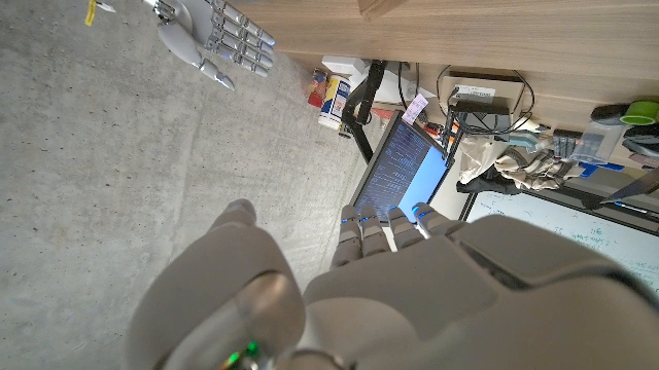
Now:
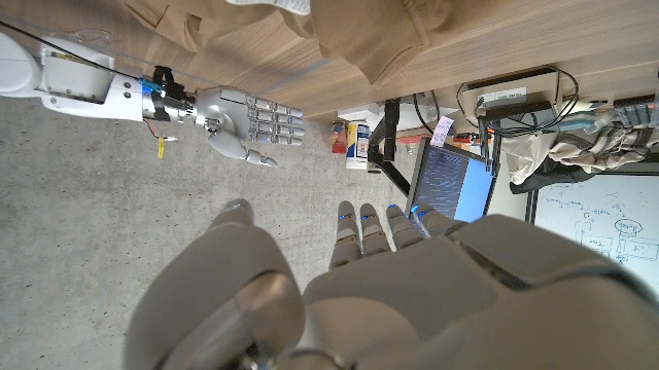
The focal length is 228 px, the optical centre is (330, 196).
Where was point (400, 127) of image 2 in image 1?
[379, 96]
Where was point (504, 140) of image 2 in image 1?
[464, 139]
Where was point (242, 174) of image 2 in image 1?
[204, 92]
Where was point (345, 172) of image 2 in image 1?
[316, 127]
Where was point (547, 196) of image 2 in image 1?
[482, 201]
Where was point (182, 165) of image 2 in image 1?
[132, 57]
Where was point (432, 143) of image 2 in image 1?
[404, 118]
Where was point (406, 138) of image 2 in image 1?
[382, 111]
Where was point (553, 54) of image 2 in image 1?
[526, 62]
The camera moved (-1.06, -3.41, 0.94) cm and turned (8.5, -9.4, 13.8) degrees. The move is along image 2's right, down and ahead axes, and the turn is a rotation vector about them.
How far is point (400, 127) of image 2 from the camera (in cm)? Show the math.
Same point in image 1: (379, 96)
Lens distortion: small, but non-square pixels can throw off triangulation
Estimated depth ≈ 111.7 cm
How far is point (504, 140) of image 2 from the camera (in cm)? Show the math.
Same point in image 1: (464, 139)
Lens distortion: small
Without the rotation = (464, 139) rotated by (-8.5, 9.4, -13.8) degrees = (498, 132)
Disparity in y = 132 - 140 = -8 px, too small to triangulate
Estimated depth ≈ 108.8 cm
